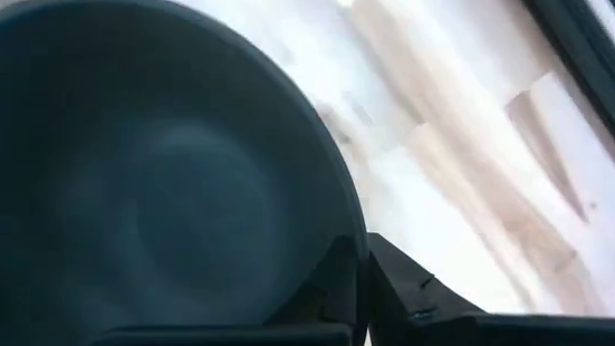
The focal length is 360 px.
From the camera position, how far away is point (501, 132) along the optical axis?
9.70 inches

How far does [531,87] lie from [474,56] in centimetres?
4.5

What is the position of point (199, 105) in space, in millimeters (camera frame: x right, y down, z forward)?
(-39, -24, 133)

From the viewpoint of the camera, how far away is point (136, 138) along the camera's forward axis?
141 millimetres

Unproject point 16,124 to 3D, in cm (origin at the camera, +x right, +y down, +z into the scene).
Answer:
(-10.0, -1.7, 12.6)

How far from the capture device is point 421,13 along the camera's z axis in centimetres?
24.0

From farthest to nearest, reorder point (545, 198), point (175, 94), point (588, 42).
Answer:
point (545, 198), point (588, 42), point (175, 94)

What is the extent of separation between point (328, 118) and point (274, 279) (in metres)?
0.135

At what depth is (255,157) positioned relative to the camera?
137 millimetres

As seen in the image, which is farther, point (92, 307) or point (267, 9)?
point (267, 9)

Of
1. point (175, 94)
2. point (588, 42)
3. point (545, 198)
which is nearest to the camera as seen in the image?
point (175, 94)

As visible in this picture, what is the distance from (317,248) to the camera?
12.8cm

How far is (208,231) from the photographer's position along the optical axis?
0.144 m

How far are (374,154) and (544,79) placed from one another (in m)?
0.126

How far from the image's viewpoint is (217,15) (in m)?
0.242

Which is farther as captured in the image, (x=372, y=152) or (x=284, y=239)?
(x=372, y=152)

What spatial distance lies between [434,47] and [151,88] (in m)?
0.187

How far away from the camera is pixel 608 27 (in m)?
0.223

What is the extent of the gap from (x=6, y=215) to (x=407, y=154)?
0.215 meters

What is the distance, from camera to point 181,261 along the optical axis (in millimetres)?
146

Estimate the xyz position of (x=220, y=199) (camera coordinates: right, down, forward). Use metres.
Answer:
(-0.034, 0.010, 0.143)

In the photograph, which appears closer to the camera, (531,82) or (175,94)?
(175,94)

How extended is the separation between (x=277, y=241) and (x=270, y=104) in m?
0.053
